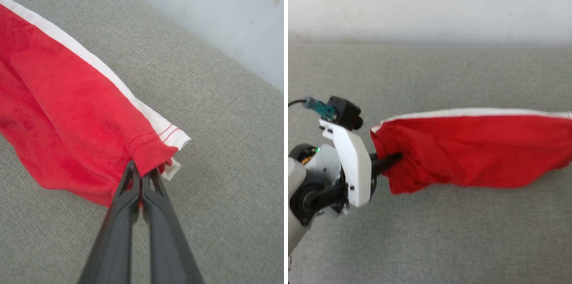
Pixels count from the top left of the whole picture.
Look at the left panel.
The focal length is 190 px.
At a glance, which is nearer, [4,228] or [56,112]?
[56,112]

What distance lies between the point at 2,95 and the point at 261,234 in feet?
0.985

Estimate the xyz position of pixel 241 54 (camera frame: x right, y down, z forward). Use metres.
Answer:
(0.205, -0.181, 0.395)

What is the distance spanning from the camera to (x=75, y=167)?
0.525ft

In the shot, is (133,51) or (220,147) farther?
(133,51)

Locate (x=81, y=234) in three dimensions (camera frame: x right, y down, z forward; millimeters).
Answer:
(-61, 93, 195)

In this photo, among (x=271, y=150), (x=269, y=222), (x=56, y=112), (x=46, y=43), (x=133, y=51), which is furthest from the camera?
(x=133, y=51)

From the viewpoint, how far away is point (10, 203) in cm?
20.2

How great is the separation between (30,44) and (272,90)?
0.327 m

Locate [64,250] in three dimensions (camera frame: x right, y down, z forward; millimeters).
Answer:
(-77, 108, 190)

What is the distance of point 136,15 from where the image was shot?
0.330 metres

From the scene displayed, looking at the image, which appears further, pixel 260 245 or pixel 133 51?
pixel 133 51

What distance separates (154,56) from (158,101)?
0.082 metres

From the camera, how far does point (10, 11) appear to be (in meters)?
0.188

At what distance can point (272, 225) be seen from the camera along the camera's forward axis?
0.675 ft

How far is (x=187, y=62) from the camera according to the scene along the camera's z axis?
0.956ft

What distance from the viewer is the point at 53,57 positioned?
171 mm

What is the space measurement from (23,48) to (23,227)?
0.587ft

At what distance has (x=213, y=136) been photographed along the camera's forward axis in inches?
9.55

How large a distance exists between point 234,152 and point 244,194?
0.051 meters

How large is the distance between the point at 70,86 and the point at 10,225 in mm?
159

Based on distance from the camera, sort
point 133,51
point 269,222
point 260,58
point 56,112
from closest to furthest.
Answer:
1. point 56,112
2. point 269,222
3. point 133,51
4. point 260,58

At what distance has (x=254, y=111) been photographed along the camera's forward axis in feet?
0.875
